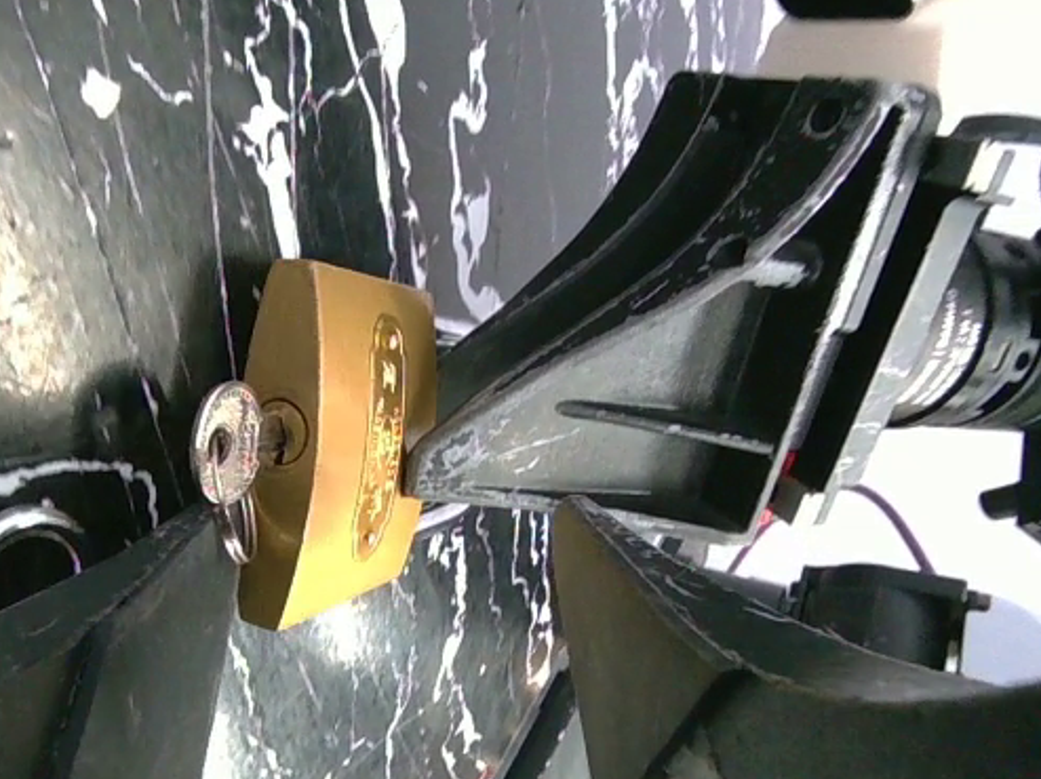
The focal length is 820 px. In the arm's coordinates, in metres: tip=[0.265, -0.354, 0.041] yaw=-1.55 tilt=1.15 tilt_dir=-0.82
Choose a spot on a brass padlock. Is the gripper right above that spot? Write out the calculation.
Brass padlock: at (340, 375)
Where the gripper would land: (346, 505)
Gap right in the image: about -0.001 m
Gap up in the image: about 0.025 m
Image right, in the arm's axes = (cos(yaw), sin(yaw)) = (cos(-1.55), sin(-1.55)) = (0.021, -1.000)
Image up, in the arm's axes = (-sin(yaw), cos(yaw)) = (1.000, 0.021)
Move = gap right * image right + gap up * image up = -0.001 * (0.021, -1.000) + 0.025 * (1.000, 0.021) = (0.025, 0.002) m
New position = tip + move = (0.265, -0.354) + (0.025, 0.002) = (0.290, -0.352) m
Length of the move = sqrt(0.025^2 + 0.002^2) = 0.025 m
Lined up (within 0.02 m)? 0.025 >= 0.02, so no
